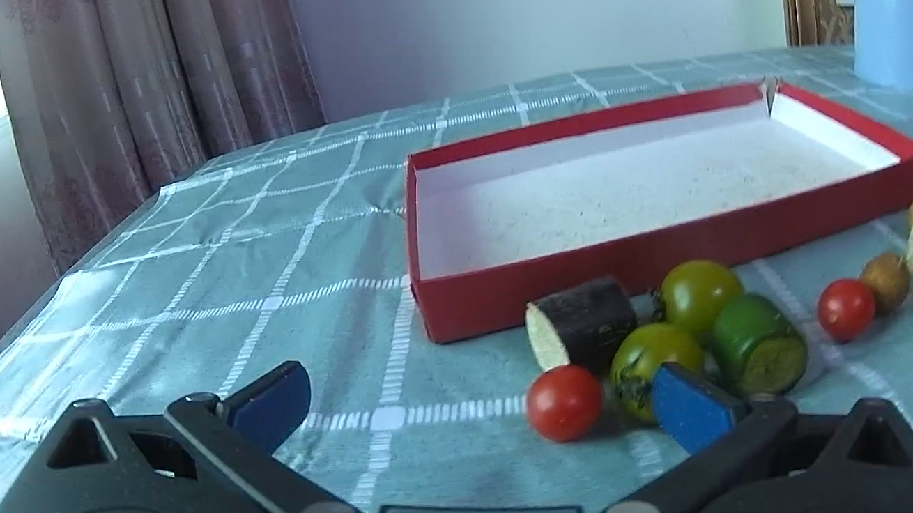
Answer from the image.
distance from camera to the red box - 13.0 in.
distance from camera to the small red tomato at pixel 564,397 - 6.4 in.
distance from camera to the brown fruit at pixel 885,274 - 6.8 in.
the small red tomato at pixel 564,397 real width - 1.0 in.
